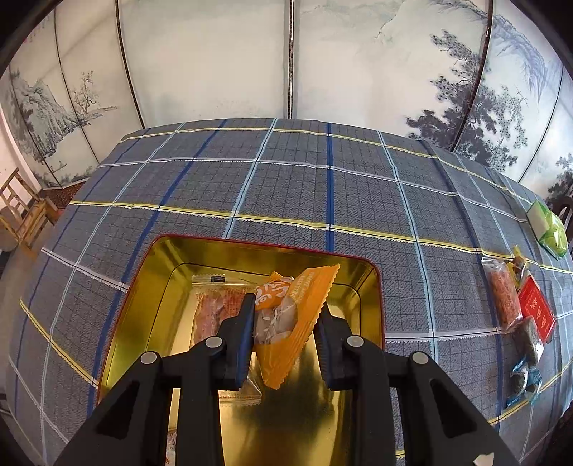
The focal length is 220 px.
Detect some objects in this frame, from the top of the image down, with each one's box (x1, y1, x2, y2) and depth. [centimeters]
1. gold metal tray: [98, 236, 384, 466], 12.4 cm
2. clear plastic snack packet: [190, 275, 262, 405], 15.9 cm

